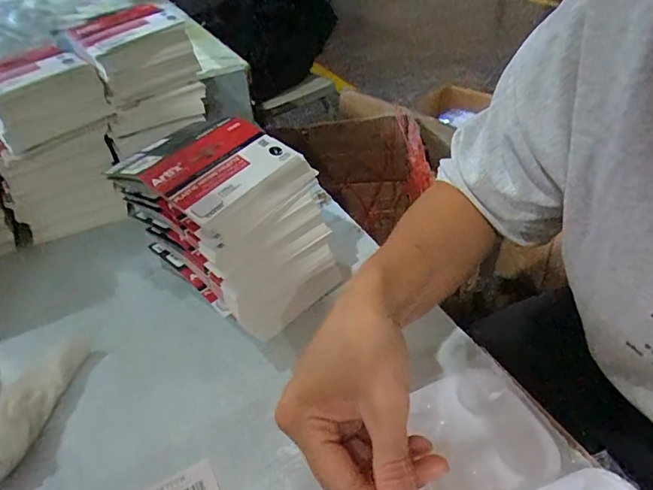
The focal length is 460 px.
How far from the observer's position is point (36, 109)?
1.356ft

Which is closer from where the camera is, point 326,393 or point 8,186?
point 326,393

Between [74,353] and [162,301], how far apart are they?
0.279 ft

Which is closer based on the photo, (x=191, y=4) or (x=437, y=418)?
(x=437, y=418)

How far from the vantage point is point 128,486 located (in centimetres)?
31.3

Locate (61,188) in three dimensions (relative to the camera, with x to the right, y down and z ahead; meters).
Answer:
(-0.278, -0.059, 0.483)

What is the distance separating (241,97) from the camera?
692 millimetres

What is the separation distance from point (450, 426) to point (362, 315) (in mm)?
120

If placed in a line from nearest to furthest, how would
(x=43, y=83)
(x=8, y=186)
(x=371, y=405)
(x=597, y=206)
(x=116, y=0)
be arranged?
1. (x=371, y=405)
2. (x=597, y=206)
3. (x=43, y=83)
4. (x=8, y=186)
5. (x=116, y=0)

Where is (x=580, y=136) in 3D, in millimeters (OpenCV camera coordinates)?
(144, -62, 262)

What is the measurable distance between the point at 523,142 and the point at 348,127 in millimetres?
647

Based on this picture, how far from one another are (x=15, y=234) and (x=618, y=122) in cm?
54.6

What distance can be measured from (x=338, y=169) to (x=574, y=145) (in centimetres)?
73.1

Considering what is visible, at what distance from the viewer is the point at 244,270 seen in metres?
0.348

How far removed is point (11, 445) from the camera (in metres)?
0.317

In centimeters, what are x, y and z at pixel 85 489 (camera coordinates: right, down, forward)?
(-16.4, 16.6, 31.3)

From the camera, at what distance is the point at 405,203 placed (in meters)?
1.060

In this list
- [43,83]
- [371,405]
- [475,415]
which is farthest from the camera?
[43,83]

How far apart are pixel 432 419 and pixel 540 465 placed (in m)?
0.069

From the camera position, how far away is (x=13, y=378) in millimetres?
371

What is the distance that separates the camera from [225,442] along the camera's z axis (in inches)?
13.18

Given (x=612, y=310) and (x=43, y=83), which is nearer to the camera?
(x=612, y=310)

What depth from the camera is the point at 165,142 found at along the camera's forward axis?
38.2cm
